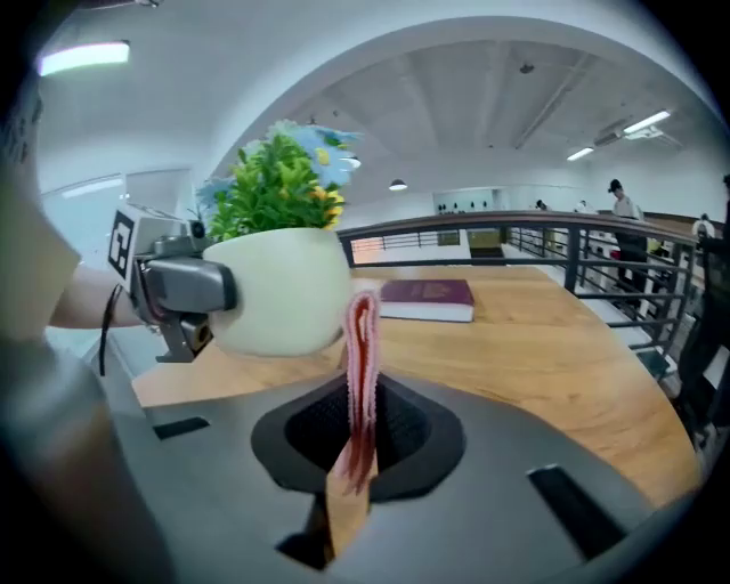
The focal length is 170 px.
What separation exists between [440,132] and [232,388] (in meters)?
6.094

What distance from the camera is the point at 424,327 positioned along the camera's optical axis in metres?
0.337

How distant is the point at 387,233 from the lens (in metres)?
0.907

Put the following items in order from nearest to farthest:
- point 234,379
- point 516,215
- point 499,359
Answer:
point 499,359 < point 234,379 < point 516,215

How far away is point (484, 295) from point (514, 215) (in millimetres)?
511

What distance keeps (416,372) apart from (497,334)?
0.177 metres

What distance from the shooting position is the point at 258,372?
10.61 inches

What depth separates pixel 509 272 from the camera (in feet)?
1.816

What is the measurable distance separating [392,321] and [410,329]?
0.165ft

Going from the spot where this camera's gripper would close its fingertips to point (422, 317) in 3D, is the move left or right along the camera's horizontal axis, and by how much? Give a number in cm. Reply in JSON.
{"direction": "right", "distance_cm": 13.0}

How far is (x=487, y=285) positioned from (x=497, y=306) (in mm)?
138

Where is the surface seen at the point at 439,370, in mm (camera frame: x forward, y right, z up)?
(231, 109, -123)

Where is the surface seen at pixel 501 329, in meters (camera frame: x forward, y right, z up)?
(0.281, 0.262, -0.081)

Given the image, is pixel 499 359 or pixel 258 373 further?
pixel 258 373

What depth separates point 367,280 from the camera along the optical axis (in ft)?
2.327

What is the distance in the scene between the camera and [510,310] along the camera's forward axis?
0.328 meters

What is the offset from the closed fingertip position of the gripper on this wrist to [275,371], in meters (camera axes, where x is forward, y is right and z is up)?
(0.165, -0.155, -0.097)

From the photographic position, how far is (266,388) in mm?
236

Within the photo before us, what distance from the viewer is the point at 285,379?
252 mm

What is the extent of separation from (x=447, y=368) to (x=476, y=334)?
10.7cm

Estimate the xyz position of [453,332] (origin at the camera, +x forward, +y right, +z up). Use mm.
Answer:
(306, 167, -86)

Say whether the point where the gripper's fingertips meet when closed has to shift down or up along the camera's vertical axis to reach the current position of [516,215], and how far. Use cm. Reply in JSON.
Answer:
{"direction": "up", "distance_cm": 37.5}

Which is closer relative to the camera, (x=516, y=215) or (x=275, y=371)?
(x=275, y=371)

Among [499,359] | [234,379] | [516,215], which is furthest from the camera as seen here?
[516,215]

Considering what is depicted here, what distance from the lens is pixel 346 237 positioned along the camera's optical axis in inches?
40.37

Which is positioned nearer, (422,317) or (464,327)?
(464,327)

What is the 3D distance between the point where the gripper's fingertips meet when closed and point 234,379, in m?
0.302
